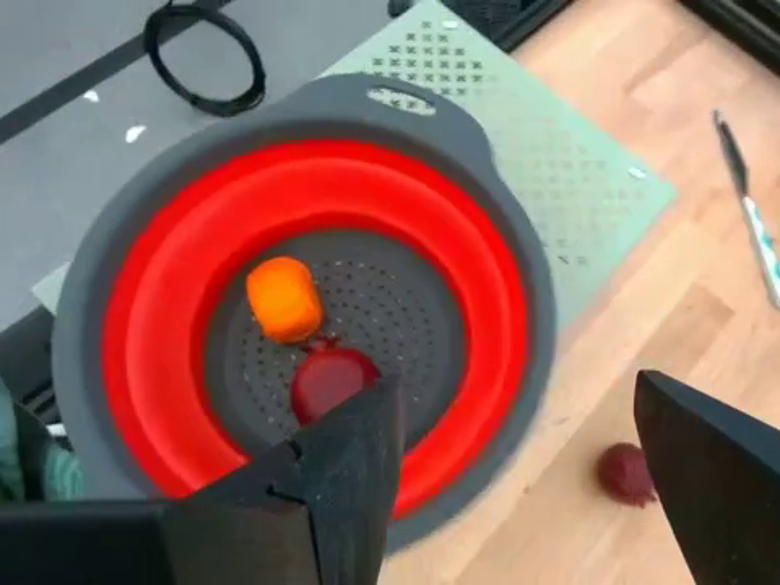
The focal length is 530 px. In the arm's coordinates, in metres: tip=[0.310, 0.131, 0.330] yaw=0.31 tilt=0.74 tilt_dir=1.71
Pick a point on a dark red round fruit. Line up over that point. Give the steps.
Dark red round fruit: pixel (624, 480)
Where the gripper would land: (447, 451)
Offset right in the image: about 0.154 m
Offset up in the image: about -0.004 m
Image right, in the arm's axes = (cos(yaw), sin(yaw)) = (cos(0.31), sin(0.31)) = (0.952, 0.305)
Image up, in the arm's axes = (-sin(yaw), cos(yaw)) = (-0.305, 0.952)
Move = offset right * image right + offset up * image up = 0.154 * (0.952, 0.305) + (-0.004) * (-0.305, 0.952) = (0.148, 0.043) m
Target = tip + move = (0.310, 0.131) + (0.148, 0.043) = (0.458, 0.174) m
Distance to move = sqrt(0.148^2 + 0.043^2) = 0.154 m
Lined up before the move (within 0.02 m)? 0.154 >= 0.02, so no
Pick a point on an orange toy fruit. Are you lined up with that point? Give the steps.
Orange toy fruit: pixel (281, 290)
Where the gripper would land: (447, 451)
Offset right in the image: about -0.082 m
Offset up in the image: about 0.076 m
Image right, in the arm's axes = (cos(yaw), sin(yaw)) = (cos(0.31), sin(0.31)) = (0.952, 0.305)
Image up, in the arm's axes = (-sin(yaw), cos(yaw)) = (-0.305, 0.952)
Move = offset right * image right + offset up * image up = -0.082 * (0.952, 0.305) + 0.076 * (-0.305, 0.952) = (-0.101, 0.047) m
Target = tip + move = (0.310, 0.131) + (-0.101, 0.047) = (0.209, 0.178) m
Distance to move = sqrt((-0.101)^2 + 0.047^2) = 0.111 m
Lined up (within 0.02 m)? 0.111 >= 0.02, so no
